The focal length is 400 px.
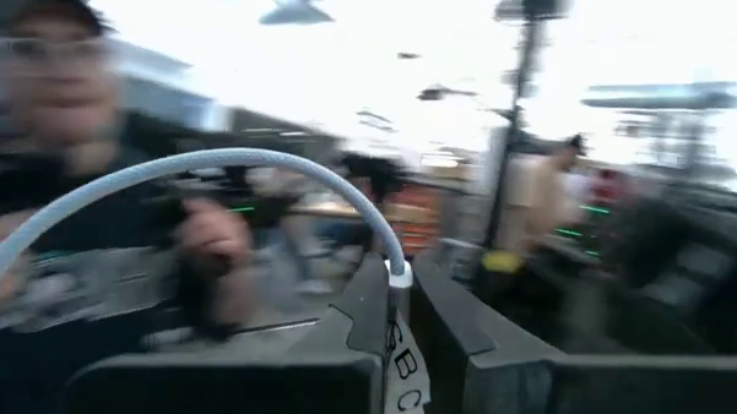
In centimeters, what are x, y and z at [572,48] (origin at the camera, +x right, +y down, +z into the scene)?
(178.2, -139.0, 348.7)

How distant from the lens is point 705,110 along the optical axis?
3.31 m

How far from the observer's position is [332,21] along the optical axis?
358.7cm

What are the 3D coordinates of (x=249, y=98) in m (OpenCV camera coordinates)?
(-1.138, -1.038, 3.770)

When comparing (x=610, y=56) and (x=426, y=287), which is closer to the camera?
(x=426, y=287)

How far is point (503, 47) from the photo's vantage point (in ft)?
11.50

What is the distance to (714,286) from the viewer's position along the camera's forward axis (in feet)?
0.65

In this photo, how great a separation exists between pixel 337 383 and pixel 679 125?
4.32 m

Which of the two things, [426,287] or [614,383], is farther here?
[426,287]

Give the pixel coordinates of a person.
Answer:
[44,172]

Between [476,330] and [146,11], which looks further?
[146,11]

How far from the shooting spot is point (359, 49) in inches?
143.30

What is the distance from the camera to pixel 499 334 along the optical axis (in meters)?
0.07

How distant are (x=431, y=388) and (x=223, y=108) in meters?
3.98

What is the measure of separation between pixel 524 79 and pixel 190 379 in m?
0.68

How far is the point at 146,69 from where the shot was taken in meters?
3.46

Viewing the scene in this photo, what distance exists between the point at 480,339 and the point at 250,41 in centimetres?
406.9

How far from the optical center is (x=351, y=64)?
3.69 meters
